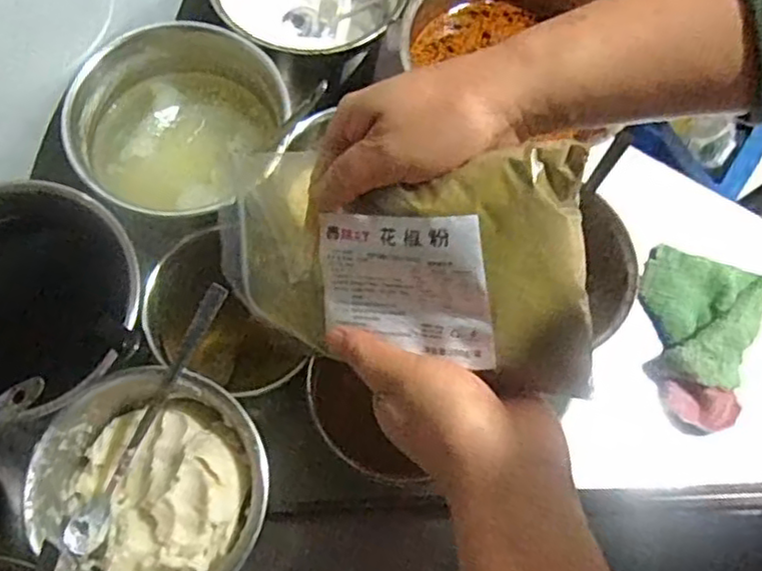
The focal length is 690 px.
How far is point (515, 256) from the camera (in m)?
0.354
